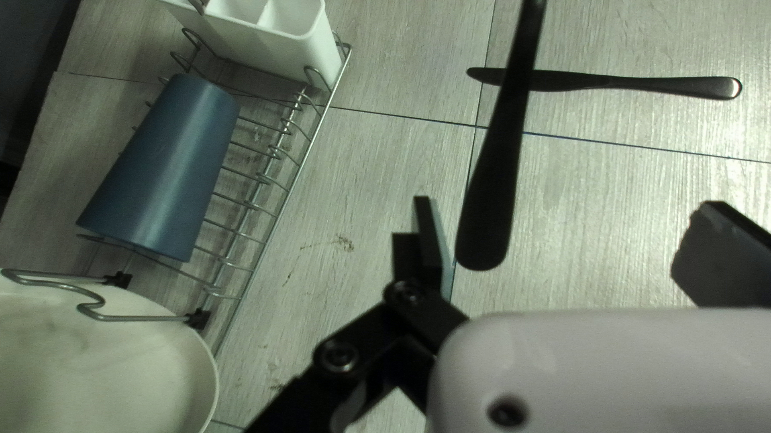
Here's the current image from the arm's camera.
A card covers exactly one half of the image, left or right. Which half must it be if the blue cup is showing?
Right

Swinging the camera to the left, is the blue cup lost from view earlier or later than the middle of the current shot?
Later

